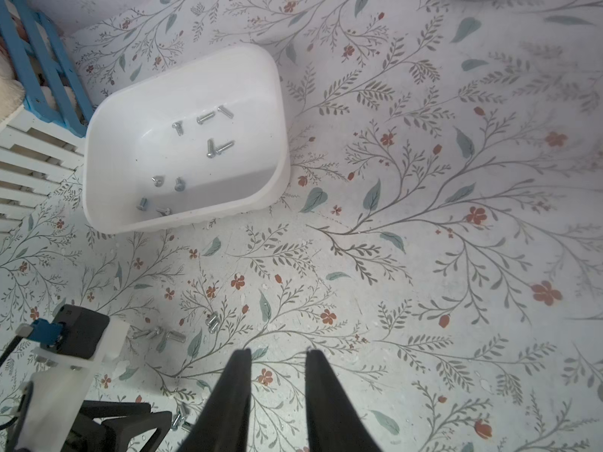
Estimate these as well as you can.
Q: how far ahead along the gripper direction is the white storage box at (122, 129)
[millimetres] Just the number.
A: 290
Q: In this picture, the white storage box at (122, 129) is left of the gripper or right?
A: left
